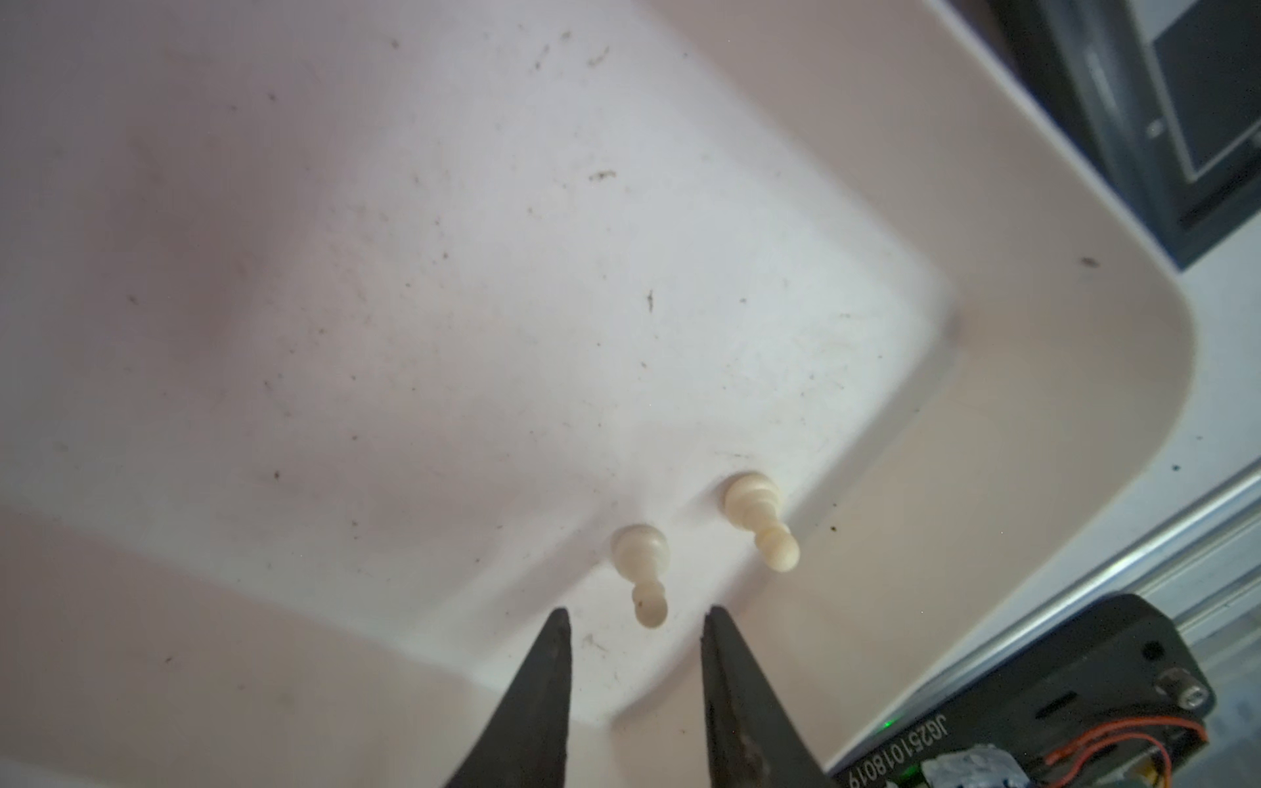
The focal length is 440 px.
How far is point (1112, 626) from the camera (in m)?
0.153
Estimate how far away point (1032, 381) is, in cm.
9.8
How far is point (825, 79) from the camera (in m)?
0.075
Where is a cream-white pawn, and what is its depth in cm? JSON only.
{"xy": [751, 499], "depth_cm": 11.8}
